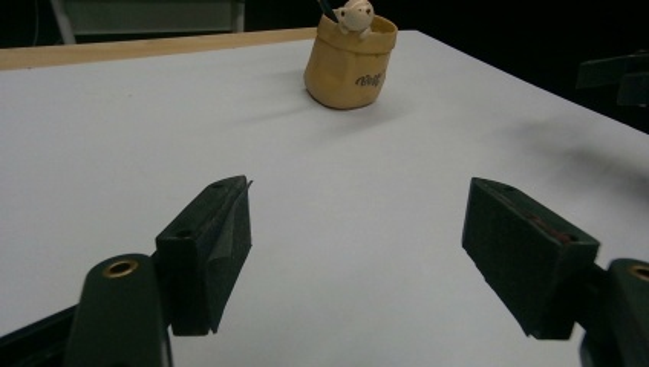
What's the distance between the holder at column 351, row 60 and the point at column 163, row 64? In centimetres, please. Best guess: 19.9 cm.
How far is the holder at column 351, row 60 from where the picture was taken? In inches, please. 12.1 in.
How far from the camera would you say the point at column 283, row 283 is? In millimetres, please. Roughly 182 mm.
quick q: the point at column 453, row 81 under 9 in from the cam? No.
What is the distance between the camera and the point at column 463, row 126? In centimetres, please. Its depth is about 36.9 cm.
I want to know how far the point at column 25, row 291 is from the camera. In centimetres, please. Around 15.2 cm.
